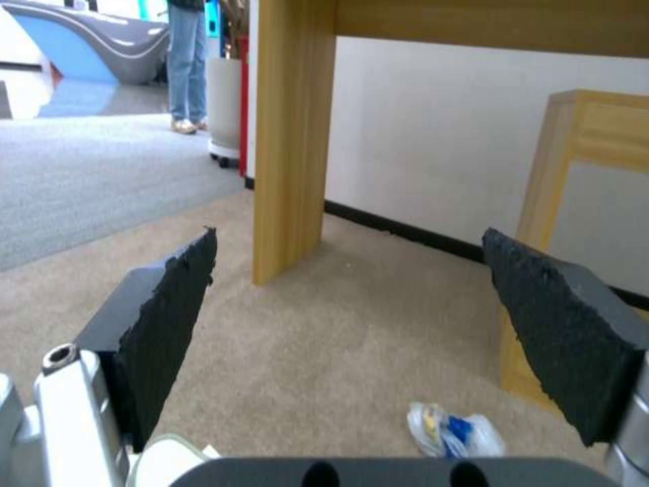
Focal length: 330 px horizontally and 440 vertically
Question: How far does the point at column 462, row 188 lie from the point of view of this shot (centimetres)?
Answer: 123.7 cm.

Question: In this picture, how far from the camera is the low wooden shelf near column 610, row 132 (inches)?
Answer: 21.7 in.

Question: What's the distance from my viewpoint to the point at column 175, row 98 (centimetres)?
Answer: 264.2 cm.

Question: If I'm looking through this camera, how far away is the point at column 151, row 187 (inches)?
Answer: 60.5 in.

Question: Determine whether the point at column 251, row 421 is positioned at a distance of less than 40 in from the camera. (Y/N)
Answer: Y.

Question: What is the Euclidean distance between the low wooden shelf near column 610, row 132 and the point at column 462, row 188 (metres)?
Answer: 0.685 m.

